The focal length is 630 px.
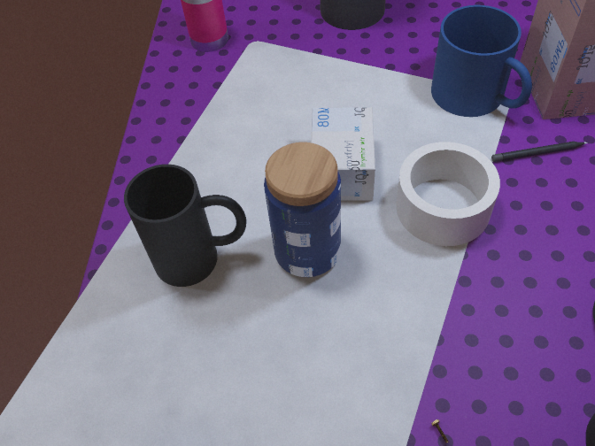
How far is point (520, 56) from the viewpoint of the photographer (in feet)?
2.604

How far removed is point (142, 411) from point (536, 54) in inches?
22.50

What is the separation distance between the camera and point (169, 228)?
0.548 m

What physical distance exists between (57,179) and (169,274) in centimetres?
111.5

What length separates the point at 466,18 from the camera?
0.723 m

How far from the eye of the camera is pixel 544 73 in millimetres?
710

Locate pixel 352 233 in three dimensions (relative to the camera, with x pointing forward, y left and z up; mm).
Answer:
(654, -57, -11)

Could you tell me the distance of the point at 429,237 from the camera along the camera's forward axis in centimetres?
63.3

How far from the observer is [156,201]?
60.7 centimetres

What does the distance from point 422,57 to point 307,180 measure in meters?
0.358

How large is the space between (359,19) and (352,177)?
28.7 centimetres

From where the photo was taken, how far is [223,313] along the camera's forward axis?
0.608m

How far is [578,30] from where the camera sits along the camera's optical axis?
62.8 cm

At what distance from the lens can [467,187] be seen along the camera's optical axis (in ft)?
2.220

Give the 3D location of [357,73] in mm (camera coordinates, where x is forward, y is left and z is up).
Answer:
(792, -75, 186)

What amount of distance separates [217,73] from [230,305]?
335 millimetres

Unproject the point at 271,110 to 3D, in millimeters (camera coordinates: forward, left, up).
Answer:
(763, 31, 136)
